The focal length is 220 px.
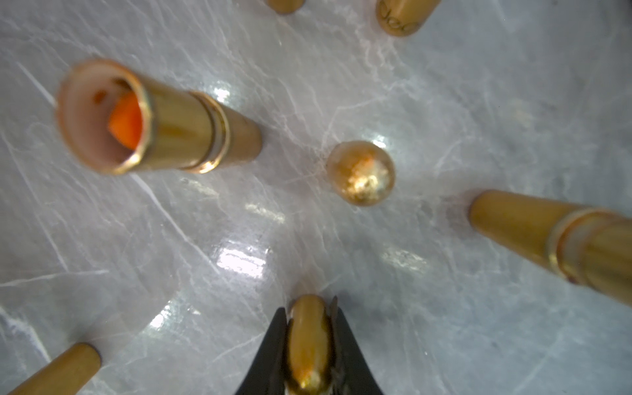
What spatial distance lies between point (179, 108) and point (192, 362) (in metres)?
0.120

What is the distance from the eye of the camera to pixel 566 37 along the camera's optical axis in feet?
0.259

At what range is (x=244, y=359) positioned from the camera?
10.7 centimetres

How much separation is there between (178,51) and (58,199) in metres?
0.085

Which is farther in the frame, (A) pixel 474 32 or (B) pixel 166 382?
(B) pixel 166 382

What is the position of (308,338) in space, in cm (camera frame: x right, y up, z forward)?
(0.0, -4.9, 7.9)

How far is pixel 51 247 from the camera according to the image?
105 millimetres

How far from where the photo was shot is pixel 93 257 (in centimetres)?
10.4

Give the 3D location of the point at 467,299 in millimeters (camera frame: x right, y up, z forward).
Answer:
(68, -43, 96)

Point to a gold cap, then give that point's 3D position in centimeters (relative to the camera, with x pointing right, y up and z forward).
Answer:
(309,341), at (0.0, -4.9, 7.8)

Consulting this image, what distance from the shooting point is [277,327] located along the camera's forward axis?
0.081 metres

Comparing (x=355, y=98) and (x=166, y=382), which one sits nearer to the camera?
(x=355, y=98)

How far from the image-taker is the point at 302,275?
0.324ft

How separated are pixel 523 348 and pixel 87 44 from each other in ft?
0.723

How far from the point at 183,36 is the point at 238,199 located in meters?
0.064

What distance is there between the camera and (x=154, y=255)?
102 millimetres

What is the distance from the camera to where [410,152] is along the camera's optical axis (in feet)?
0.289
